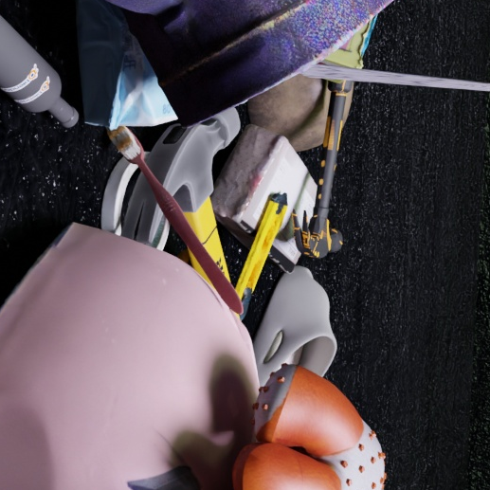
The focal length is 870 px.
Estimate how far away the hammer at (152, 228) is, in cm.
72.5
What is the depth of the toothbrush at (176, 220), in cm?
57.2
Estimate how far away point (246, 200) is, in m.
0.821
